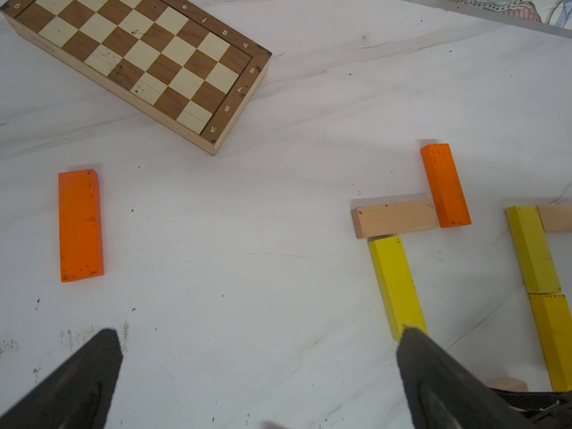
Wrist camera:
teleop check: sideways distance from claw to the chequered board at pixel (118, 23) in centimeters? Digits only. Use signs: + is left.
=> 14.3
You're trying to reach the orange block at pixel (80, 230). Move left or right?
=> left
fingertips to the beige plank at pixel (402, 217), forward component along the tool axis only in centimeters? Digits only.
=> 19.3
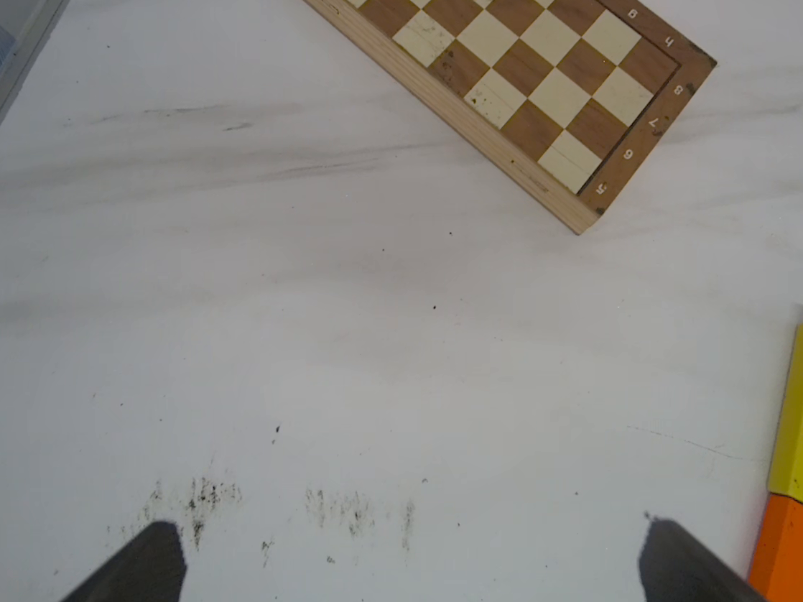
teleop check: sideways distance from claw to the orange block at pixel (801, 538) in centimeters? Digits only. Count left as positive.
=> -18.4
fingertips to the orange block at pixel (801, 538), forward component along the tool axis only in centimeters? Digits only.
=> 9.0
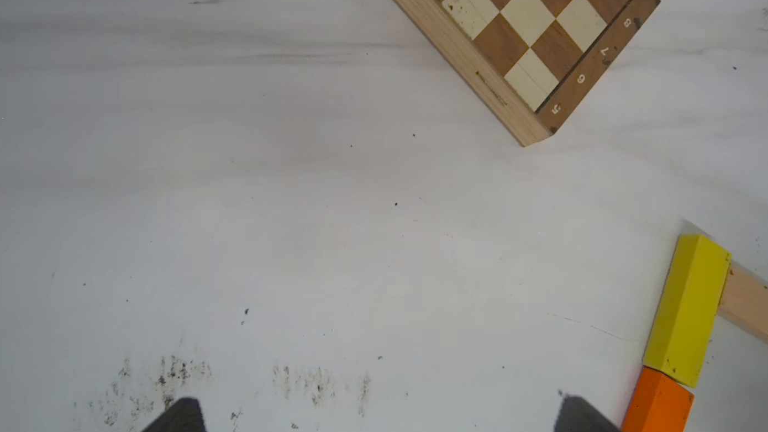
teleop check: sideways distance from claw to the yellow block at pixel (676, 351) in centimeters? Digits only. Count left as positive.
=> -18.5
fingertips to the orange block at pixel (661, 404), forward component along the tool axis only in centimeters? Digits only.
=> 9.1
